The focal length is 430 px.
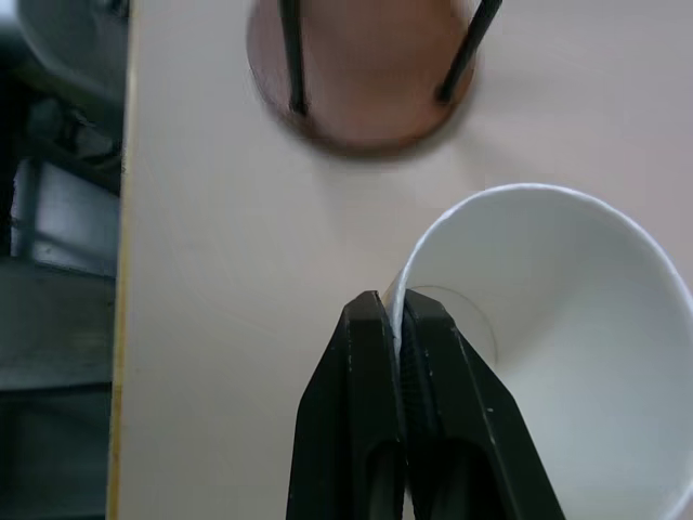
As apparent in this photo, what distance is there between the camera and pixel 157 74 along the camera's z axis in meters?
0.198

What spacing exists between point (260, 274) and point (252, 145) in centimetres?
5.9

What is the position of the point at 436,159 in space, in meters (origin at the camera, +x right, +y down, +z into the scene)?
(0.044, -0.048, 0.200)

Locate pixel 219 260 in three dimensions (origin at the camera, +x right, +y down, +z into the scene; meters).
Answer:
(-0.053, -0.001, 0.186)

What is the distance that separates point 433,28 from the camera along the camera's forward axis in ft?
0.674

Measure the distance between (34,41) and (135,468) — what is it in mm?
316

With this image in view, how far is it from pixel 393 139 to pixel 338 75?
0.039 meters

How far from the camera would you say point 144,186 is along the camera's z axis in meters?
0.190

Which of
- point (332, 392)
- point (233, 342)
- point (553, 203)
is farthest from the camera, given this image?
point (233, 342)

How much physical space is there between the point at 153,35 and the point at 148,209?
0.281 feet

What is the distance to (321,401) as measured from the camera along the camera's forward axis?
0.064m

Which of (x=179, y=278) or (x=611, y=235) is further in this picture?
(x=179, y=278)

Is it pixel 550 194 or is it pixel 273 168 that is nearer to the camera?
pixel 550 194

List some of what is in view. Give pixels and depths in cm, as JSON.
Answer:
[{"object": "holder", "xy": [363, 88], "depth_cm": 19.6}]

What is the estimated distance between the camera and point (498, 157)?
0.662 ft

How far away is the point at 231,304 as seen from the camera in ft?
0.601

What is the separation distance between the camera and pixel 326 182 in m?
0.195

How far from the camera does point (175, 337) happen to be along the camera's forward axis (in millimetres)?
180
